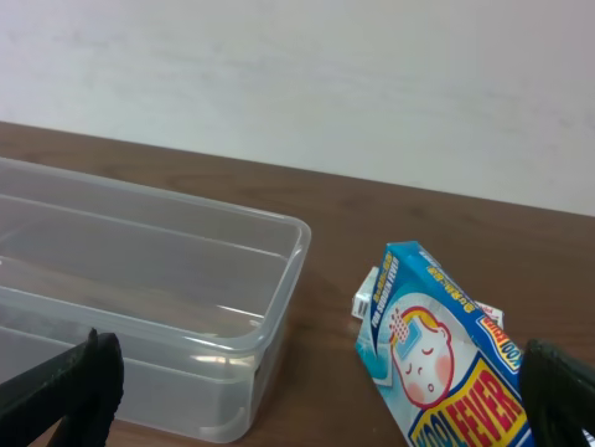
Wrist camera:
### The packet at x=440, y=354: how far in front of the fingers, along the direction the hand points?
104 mm

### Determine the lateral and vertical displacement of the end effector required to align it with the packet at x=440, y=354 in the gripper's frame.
Right: 68 mm and down: 91 mm

